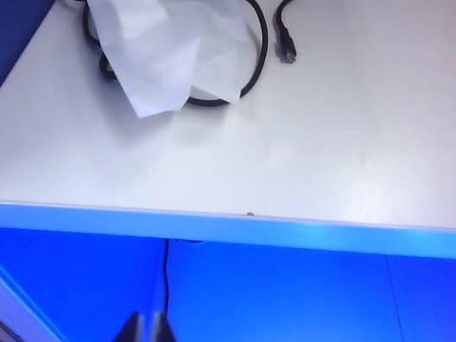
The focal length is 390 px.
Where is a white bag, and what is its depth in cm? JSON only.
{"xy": [163, 31], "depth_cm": 23.7}
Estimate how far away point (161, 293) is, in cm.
94.0
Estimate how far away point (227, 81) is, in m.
0.23
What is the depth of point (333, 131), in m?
0.23
